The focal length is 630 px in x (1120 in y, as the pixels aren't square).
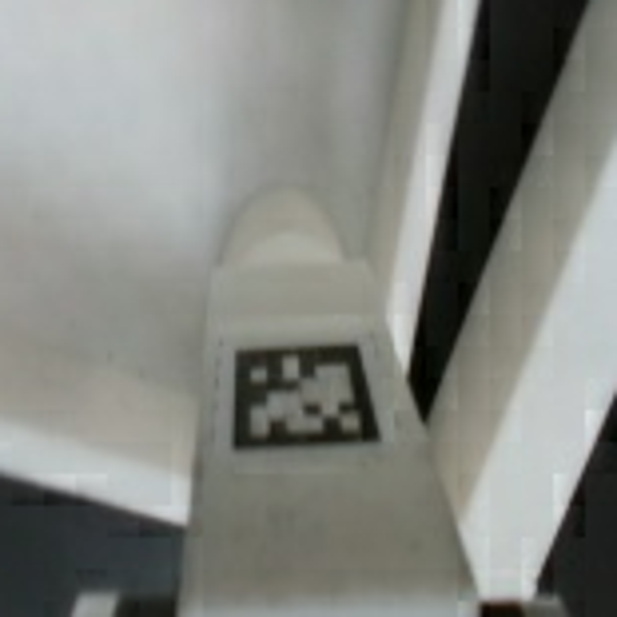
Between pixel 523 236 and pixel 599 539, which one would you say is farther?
pixel 599 539

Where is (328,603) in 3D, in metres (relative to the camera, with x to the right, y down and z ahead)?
(0.002, 0.017, 0.064)

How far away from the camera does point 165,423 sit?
0.151m

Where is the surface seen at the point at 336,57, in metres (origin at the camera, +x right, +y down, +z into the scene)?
(0.007, -0.034, 0.150)

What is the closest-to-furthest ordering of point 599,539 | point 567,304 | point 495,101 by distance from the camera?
point 567,304 < point 495,101 < point 599,539

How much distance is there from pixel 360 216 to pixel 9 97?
0.278 feet

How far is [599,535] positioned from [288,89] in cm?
11.3

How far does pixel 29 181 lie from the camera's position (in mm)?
147

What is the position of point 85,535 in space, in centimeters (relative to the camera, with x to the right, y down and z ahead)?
(-6.0, 3.4, 16.6)

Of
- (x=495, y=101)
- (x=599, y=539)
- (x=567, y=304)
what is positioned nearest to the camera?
(x=567, y=304)

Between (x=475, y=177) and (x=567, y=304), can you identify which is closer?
(x=567, y=304)

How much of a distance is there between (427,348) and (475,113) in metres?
0.035

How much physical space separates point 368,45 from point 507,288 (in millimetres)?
46

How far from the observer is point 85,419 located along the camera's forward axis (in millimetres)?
143

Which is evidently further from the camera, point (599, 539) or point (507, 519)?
point (599, 539)

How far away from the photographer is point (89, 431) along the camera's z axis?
14.1cm

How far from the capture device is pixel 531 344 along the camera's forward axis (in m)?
0.137

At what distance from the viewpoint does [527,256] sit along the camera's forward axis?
14.6 centimetres

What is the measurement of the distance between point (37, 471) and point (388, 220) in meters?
0.085

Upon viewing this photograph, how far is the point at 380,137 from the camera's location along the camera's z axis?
154mm

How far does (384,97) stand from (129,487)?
0.258 ft

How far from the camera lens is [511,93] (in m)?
0.156

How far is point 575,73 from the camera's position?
147 millimetres
